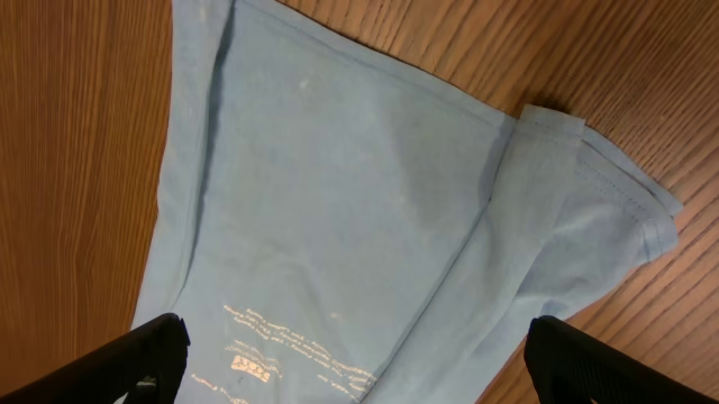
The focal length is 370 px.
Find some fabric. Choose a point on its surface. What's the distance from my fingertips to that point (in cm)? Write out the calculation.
Where the fingertips would meet: at (355, 334), depth ≈ 9.5 cm
Fabric: at (390, 219), depth ≈ 25.6 cm
Forward = object depth - fingertip depth = 25.6 - 9.5 = 16.1 cm
Right of the fingertips ≈ 2.4 cm
Down from the fingertips ≈ -2.2 cm
Distance = √(forward² + right² + down²) = √(16.1² + 2.4² + (-2.2)²) = 16.4 cm
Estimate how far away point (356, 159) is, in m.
0.25
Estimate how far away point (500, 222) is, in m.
0.23
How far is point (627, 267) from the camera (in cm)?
21.4
